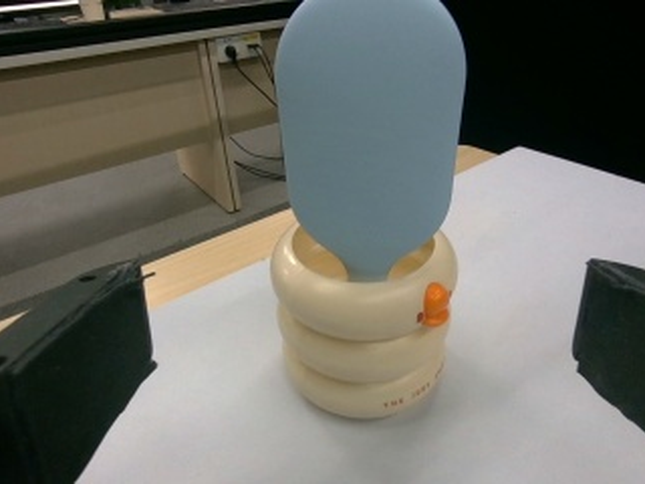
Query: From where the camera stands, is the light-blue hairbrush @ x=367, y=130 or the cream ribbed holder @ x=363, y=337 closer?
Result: The light-blue hairbrush.
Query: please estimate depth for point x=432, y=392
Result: 27.6 cm.
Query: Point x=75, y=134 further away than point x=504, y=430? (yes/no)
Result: Yes.
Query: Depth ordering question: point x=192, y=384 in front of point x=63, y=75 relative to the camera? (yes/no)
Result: Yes.
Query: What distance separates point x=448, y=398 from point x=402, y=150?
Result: 17.5 cm.
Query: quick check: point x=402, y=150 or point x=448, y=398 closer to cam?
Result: Point x=402, y=150.
